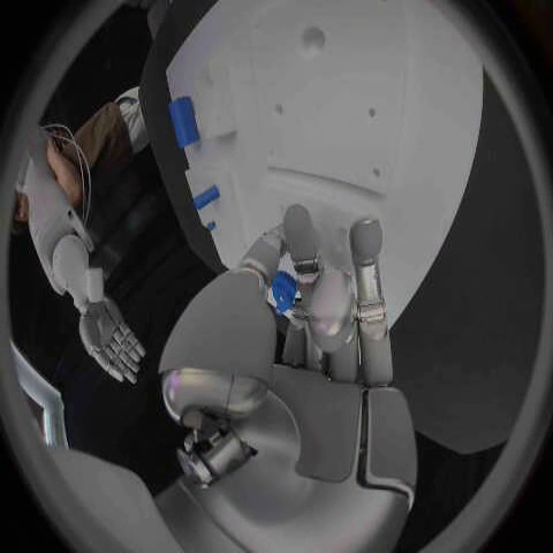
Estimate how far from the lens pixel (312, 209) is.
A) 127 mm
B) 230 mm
A)
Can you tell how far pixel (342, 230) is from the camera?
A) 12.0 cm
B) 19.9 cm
A)
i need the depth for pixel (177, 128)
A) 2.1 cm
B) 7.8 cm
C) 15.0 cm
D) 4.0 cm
C)
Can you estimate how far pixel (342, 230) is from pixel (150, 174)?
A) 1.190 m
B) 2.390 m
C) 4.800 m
A)
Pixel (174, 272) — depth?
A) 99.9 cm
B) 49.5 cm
A)
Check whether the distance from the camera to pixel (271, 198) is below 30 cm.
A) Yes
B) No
A)
